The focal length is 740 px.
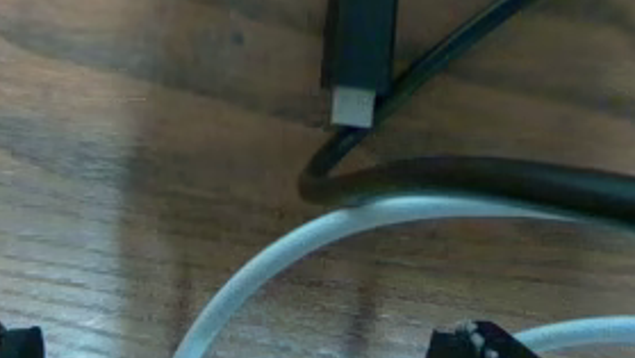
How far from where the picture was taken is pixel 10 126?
12.8 cm

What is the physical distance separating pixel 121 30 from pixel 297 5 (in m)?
0.031

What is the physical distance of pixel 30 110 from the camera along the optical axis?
12.7cm

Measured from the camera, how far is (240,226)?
12.8 centimetres

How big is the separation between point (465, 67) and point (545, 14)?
1.6cm

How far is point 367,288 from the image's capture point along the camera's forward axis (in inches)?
5.07

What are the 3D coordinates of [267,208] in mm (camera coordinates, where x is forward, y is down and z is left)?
(128, 5, 9)

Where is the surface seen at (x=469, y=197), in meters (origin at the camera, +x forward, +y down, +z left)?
(0.127, 0.003, -0.025)

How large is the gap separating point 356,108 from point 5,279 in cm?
6.9

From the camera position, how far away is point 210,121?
0.417ft

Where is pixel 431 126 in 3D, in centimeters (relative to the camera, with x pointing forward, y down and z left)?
(12.7, -0.9, -1.9)

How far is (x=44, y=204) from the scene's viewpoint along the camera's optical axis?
0.128 meters

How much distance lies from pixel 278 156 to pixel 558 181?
46 millimetres

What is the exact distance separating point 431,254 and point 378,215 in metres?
0.011

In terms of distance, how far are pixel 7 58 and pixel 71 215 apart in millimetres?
31

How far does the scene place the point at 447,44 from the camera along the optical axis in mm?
125

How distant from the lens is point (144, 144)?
0.418 ft

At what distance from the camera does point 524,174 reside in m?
0.127
